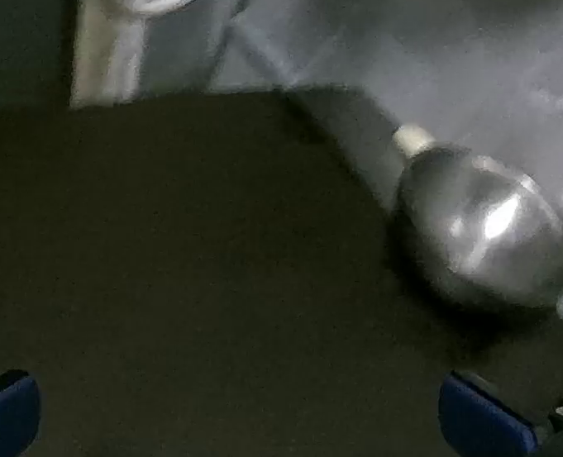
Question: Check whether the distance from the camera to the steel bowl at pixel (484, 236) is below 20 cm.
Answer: no

